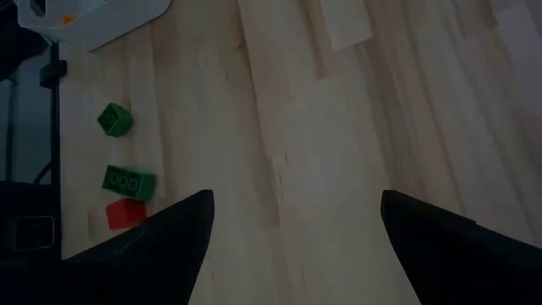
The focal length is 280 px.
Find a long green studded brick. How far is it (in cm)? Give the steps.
Pixel: (134, 185)
Endpoints: (126, 196), (132, 171)
Span in pixels = sqrt((132 - 126)^2 + (196 - 171)^2) = 26 px
True span: about 3.1 cm
Depth = focal length * true span / span in pixels = 280 * 3.1 / 26 = 33.4 cm
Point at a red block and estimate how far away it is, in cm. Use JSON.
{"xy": [127, 212], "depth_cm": 32.0}
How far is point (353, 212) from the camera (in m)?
0.255
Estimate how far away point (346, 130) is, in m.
0.268
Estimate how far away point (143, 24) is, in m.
0.394
